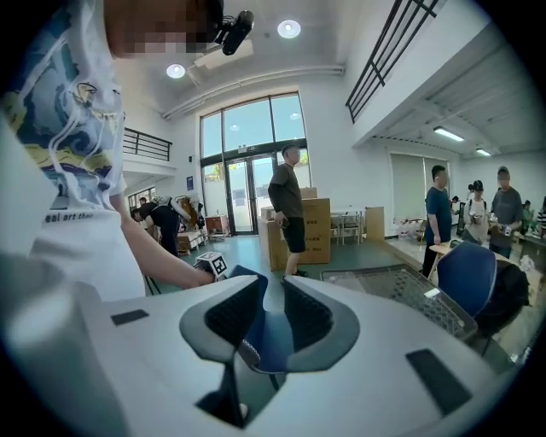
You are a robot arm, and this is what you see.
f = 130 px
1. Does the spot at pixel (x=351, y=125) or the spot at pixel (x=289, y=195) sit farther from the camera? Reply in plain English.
The spot at pixel (x=351, y=125) is the farther one.
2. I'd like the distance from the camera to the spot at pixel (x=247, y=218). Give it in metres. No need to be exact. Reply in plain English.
Depth: 4.1 metres.
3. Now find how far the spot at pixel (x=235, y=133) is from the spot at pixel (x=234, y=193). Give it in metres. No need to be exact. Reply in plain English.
approx 2.0 metres
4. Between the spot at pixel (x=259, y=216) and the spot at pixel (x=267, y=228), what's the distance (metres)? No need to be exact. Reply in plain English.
~0.7 metres
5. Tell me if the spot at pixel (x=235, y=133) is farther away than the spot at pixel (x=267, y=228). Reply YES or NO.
YES
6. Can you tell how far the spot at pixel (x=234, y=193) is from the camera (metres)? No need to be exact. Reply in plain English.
Looks like 4.0 metres.
